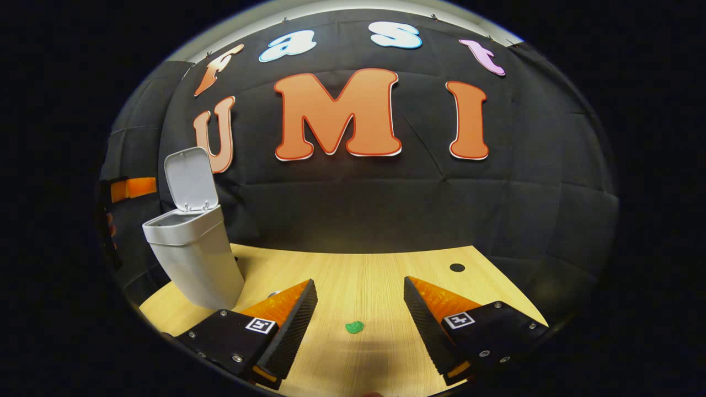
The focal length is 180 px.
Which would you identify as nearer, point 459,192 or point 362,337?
point 362,337

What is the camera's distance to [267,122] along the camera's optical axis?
1.541 feet

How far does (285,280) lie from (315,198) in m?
0.317

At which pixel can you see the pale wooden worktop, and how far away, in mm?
(353,275), 500 mm

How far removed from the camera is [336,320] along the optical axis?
1.054 feet

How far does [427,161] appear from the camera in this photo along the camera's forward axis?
483 millimetres

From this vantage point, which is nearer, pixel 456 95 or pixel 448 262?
pixel 456 95

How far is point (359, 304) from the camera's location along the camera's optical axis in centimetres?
37.4

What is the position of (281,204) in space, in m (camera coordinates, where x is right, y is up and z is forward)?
(-0.249, -0.003, 0.574)

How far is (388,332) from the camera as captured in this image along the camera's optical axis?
27.3cm

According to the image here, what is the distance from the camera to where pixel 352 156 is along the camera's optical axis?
49.6cm

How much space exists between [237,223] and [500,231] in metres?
1.117

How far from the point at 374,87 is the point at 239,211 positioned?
0.698 m

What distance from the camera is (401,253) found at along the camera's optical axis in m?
0.608

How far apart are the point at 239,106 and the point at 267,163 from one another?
0.962 ft

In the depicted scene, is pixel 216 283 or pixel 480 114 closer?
pixel 216 283

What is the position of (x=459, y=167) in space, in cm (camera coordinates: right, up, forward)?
(33.6, 12.8, 47.7)

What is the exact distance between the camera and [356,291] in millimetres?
428
